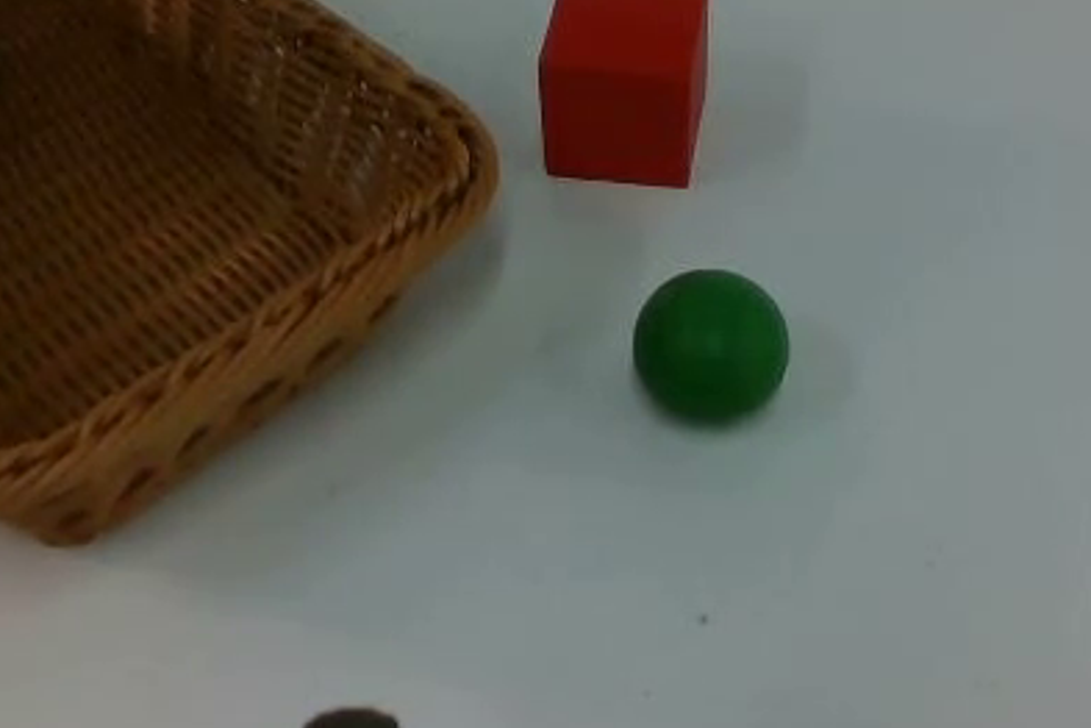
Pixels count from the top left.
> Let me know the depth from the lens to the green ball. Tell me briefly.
The depth is 45.5 cm.
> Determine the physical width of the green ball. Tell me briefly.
About 4.2 cm.
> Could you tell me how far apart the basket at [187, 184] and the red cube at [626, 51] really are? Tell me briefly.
It comes to 14.7 cm.
